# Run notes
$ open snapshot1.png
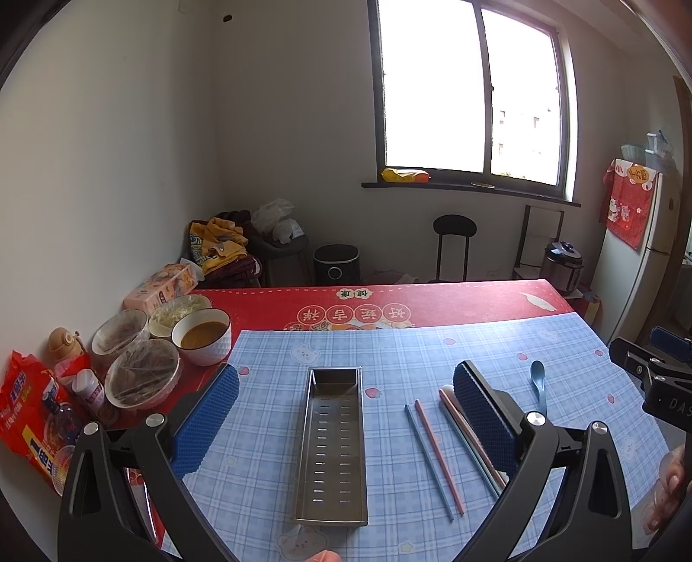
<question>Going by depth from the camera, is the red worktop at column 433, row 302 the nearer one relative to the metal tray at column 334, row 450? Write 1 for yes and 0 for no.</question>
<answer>0</answer>
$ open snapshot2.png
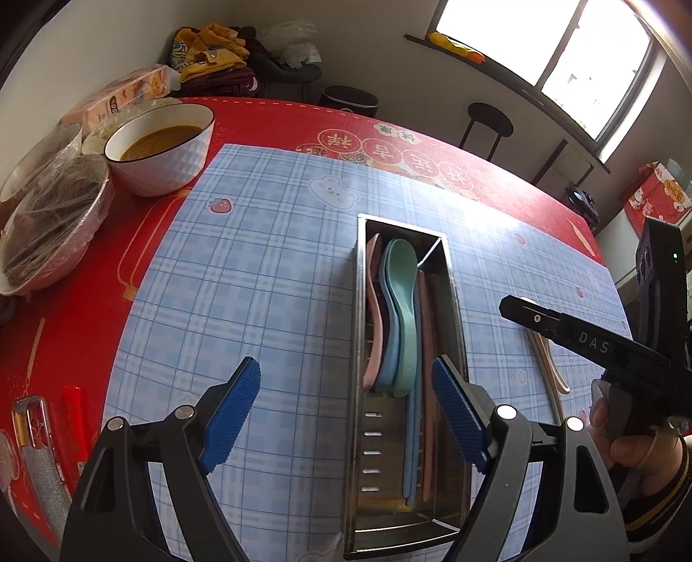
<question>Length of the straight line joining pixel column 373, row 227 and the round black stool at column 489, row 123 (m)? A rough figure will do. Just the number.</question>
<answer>1.2</answer>
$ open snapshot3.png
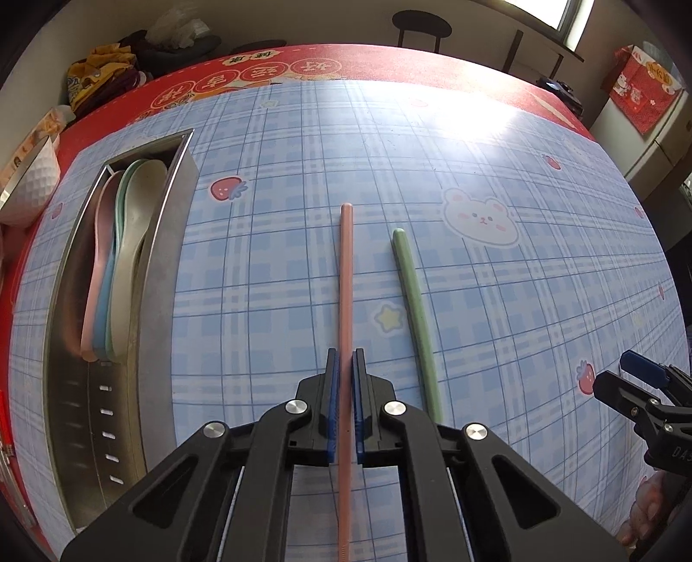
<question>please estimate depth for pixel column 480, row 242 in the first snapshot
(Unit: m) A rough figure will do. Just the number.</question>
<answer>1.5</answer>
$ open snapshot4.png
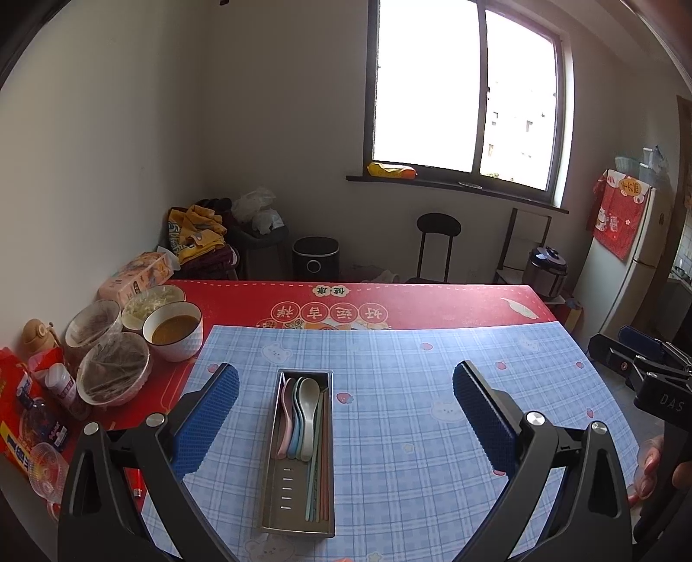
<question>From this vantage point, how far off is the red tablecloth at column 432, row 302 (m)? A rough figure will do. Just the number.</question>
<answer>0.7</answer>
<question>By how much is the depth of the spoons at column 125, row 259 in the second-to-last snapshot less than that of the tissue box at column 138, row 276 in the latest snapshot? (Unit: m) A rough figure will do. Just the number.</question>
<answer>0.5</answer>
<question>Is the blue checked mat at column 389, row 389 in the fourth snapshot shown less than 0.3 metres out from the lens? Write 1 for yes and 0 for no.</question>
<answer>0</answer>
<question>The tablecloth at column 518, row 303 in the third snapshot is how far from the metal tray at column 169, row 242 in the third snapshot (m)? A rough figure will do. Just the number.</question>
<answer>0.2</answer>
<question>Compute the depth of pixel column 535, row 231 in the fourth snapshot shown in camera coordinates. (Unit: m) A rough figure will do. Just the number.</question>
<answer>1.4</answer>
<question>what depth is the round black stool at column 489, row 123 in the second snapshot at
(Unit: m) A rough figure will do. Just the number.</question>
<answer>0.9</answer>
